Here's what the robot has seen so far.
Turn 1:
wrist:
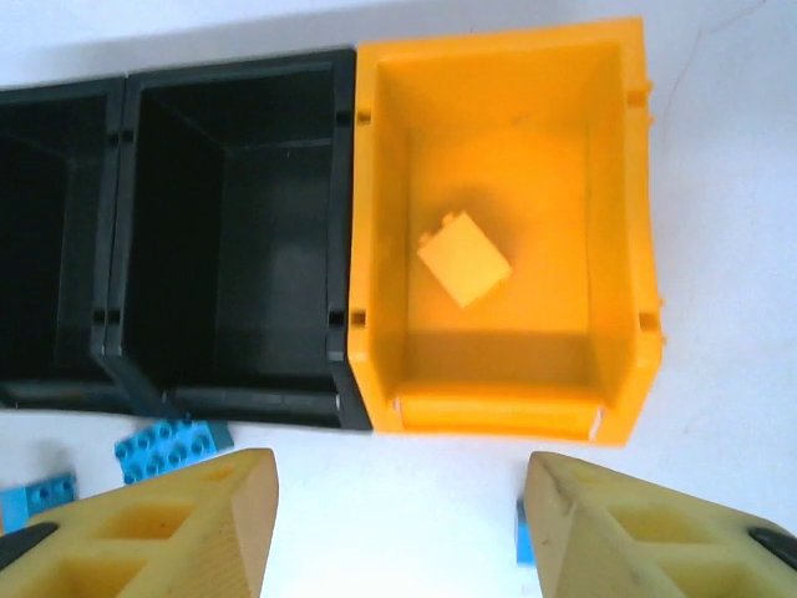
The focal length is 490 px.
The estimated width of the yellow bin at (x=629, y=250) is 119 mm.
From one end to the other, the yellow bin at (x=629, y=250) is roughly 181 mm.
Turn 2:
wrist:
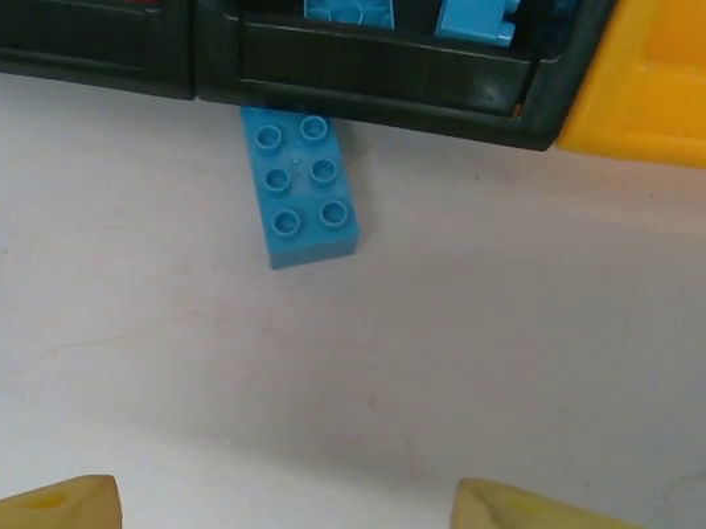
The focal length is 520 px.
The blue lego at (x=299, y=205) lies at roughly 179 mm from the camera.
